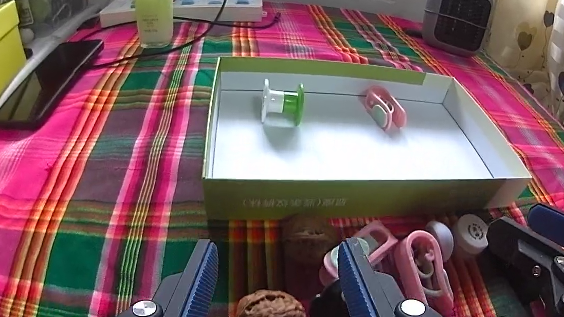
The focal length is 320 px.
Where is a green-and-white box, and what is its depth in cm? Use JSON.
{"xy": [450, 159], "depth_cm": 24.9}
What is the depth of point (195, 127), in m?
0.248
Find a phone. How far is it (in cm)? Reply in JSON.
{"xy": [35, 98], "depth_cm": 24.6}
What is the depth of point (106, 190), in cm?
19.4
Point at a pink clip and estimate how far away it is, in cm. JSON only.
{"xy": [384, 108], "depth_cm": 26.2}
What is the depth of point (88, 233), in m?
0.168
